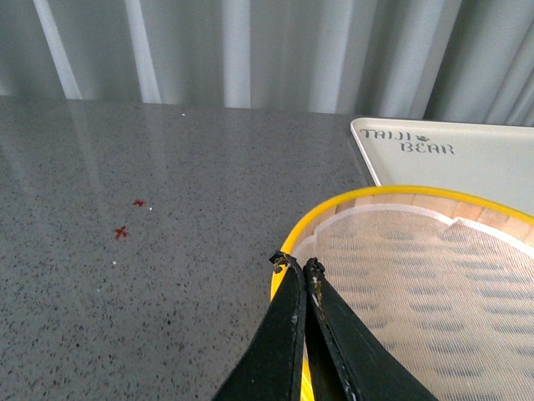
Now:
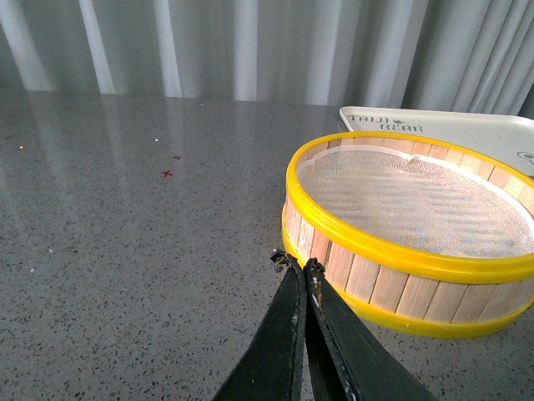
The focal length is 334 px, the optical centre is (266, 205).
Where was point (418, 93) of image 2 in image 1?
[445, 98]
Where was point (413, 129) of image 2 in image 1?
[442, 150]
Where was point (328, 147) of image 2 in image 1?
[336, 211]
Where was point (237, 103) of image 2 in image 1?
[227, 110]
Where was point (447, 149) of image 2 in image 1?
[507, 217]
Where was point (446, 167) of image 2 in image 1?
[504, 240]
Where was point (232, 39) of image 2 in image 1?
[219, 35]
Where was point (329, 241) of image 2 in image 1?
out of view
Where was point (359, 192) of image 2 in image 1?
[380, 286]
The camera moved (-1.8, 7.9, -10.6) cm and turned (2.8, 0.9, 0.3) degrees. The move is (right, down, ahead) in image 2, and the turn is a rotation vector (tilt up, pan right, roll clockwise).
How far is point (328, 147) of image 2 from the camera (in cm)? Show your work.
Same point in image 1: (336, 211)
Lens distortion: small
Corrected for the turn = (336, 211) rotated by (-2.8, -0.9, -0.3) degrees = (331, 227)
Shift in y = 227 - 147 = 80 px
Pixels from centre = 227 - 205 = 22 px
Depth = (focal length · move down - pixels from centre · move ahead) / shift = (334 · 7.9 - 22 · (-10.6)) / 80 = (2638.6 - (-233.2)) / 80 = 2871.8 / 80 = 35.9 cm
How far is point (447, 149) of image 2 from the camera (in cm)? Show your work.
Same point in image 1: (507, 217)
Lens distortion: small
Corrected for the turn = (507, 217) rotated by (-2.8, -0.9, -0.3) degrees = (500, 232)
Shift in y = 232 - 149 = 83 px
Pixels from centre = 232 - 205 = 27 px
Depth = (focal length · move down - pixels from centre · move ahead) / shift = (334 · 7.9 - 27 · (-10.6)) / 83 = (2638.6 - (-286.2)) / 83 = 2924.8 / 83 = 35.2 cm
